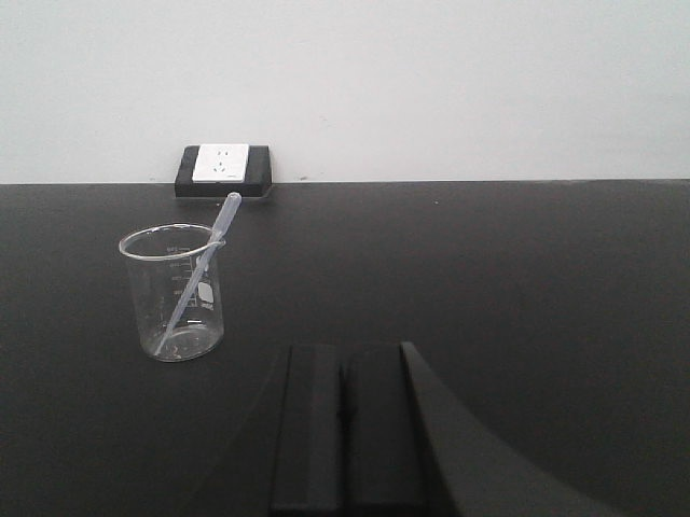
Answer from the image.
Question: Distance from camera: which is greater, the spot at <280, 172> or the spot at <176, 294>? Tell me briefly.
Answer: The spot at <280, 172> sits farther back.

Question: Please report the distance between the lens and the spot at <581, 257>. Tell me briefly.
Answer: The spot at <581, 257> sits about 24.5 inches away.

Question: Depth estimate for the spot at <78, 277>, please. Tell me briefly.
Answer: Maybe 23.5 inches.

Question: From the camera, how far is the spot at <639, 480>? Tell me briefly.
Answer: Its depth is about 12.4 inches.

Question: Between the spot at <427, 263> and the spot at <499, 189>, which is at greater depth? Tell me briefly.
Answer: That would be the spot at <499, 189>.

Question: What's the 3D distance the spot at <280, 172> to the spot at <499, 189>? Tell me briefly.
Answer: Around 15.1 inches, point to point.

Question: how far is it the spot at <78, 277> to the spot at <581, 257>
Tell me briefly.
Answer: Roughly 22.6 inches.

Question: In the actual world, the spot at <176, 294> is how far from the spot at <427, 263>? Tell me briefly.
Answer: Straight line: 11.9 inches.

